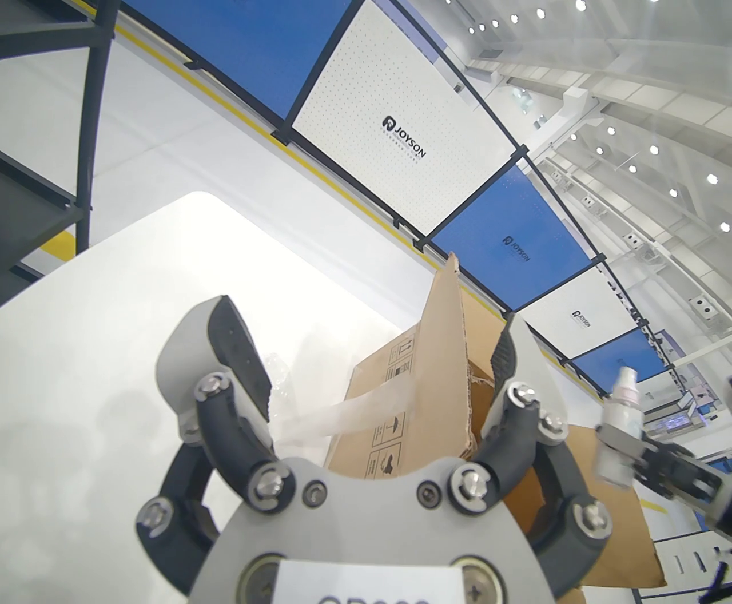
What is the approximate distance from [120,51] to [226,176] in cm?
103.8

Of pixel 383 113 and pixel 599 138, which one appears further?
pixel 599 138

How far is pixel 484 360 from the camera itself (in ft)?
1.445

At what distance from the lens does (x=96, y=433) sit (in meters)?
0.231

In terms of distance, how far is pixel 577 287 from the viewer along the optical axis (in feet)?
9.711

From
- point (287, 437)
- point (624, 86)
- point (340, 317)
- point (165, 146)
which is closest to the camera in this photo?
point (287, 437)

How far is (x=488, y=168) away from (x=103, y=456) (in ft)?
8.469

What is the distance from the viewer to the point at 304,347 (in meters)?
0.437

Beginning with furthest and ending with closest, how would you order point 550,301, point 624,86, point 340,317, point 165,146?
point 624,86, point 550,301, point 165,146, point 340,317

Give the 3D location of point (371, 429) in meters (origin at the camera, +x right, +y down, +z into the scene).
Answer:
(-0.002, 0.145, 0.309)

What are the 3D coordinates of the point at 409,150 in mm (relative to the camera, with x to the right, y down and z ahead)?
(285, -1192, 2113)

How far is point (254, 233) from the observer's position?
499 millimetres

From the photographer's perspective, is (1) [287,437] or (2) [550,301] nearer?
(1) [287,437]

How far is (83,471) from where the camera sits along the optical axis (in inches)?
8.27

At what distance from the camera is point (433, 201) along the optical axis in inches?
94.17

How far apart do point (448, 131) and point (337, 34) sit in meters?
0.966

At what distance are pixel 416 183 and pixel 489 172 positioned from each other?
0.593 metres

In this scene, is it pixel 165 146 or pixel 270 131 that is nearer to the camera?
pixel 165 146

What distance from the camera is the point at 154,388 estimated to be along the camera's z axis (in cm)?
28.0

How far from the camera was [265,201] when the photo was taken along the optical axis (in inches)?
61.48

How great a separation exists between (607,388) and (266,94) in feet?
19.440

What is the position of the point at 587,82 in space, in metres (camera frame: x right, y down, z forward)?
(4.753, -4.907, 5.537)

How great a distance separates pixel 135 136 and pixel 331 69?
1288 mm
